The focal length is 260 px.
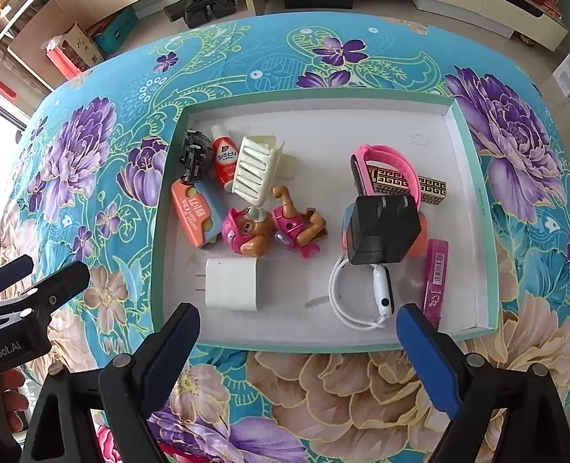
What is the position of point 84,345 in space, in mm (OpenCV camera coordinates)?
(-246, 137, 225)

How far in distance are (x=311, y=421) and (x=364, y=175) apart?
210mm

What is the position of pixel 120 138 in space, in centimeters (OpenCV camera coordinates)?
(-22.1, -12.5, 28.4)

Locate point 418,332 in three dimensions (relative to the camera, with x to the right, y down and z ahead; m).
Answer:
(0.051, 0.039, 0.085)

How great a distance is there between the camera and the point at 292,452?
17.7cm

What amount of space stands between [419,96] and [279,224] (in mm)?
193

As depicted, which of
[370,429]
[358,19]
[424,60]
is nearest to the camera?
[370,429]

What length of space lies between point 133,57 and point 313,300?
1.559 ft

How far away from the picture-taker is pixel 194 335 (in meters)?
0.10

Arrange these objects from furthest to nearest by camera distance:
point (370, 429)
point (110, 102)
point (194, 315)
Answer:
point (110, 102)
point (370, 429)
point (194, 315)

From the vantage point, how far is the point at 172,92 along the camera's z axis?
0.28 meters

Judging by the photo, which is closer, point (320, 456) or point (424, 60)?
point (320, 456)

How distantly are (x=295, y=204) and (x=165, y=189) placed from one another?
0.12m

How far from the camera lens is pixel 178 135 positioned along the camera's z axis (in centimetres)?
24.2

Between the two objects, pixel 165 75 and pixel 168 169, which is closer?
pixel 168 169

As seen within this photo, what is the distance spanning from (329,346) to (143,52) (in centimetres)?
50.3

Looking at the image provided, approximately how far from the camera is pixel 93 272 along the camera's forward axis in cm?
24.4

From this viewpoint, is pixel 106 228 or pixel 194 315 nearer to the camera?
pixel 194 315

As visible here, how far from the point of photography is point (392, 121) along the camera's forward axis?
9.26 inches

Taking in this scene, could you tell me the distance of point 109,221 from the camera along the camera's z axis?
0.26 metres

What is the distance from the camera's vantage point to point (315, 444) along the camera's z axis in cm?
17.7

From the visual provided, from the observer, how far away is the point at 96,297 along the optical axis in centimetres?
23.6

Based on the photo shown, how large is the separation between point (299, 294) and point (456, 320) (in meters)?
0.14
